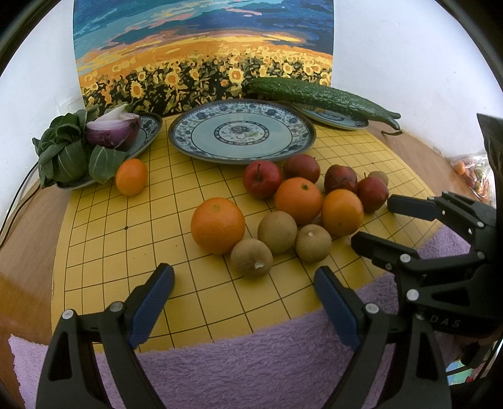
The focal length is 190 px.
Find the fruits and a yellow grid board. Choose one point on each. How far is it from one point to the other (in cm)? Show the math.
Fruits: at (283, 208), depth ≈ 13.1 cm
Yellow grid board: at (126, 252), depth ≈ 12.6 cm
Difference in the image plane ≈ 12.2 cm
Depth difference = 13.1 - 12.6 = 0.5 cm
Total distance = sqrt(difference in the image plane^2 + depth difference^2) = sqrt(12.2^2 + 0.5^2) = 12.2 cm
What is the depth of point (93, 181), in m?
0.149
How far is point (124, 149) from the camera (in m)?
0.192
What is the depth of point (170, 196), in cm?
16.1
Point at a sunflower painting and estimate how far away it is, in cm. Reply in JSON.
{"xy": [204, 63], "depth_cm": 24.3}
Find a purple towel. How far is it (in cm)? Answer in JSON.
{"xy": [251, 368], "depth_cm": 7.8}
